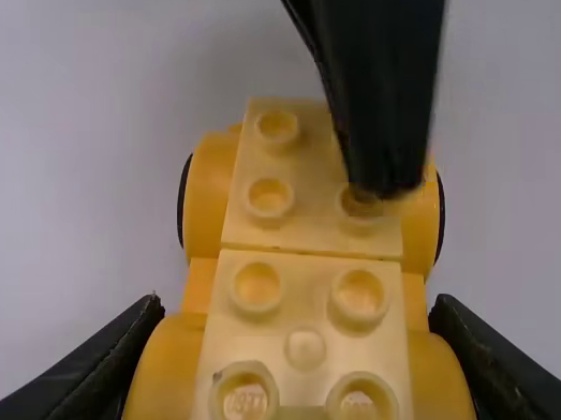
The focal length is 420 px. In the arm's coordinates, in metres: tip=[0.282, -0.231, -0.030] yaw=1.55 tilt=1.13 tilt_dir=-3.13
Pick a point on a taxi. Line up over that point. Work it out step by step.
Taxi: at (301, 283)
Spot straight below the gripper: (291, 320)
Gap right in the image: about 0.003 m
Gap up in the image: about -0.005 m (as if seen from straight overhead; perspective puts the point's pixel above the landing spot)
Image right, in the arm's axes = (cos(yaw), sin(yaw)) = (cos(1.55), sin(1.55)) = (0.021, 1.000)
Image up, in the arm's axes = (-sin(yaw), cos(yaw)) = (-1.000, 0.021)
Move = gap right * image right + gap up * image up = 0.003 * (0.021, 1.000) + (-0.005) * (-1.000, 0.021) = (0.005, 0.003) m
Target = tip + move = (0.282, -0.231) + (0.005, 0.003) = (0.287, -0.228) m
Distance to move = sqrt(0.005^2 + 0.003^2) = 0.006 m
Lined up before moving (within 0.02 m)? 0.006 < 0.02, so yes
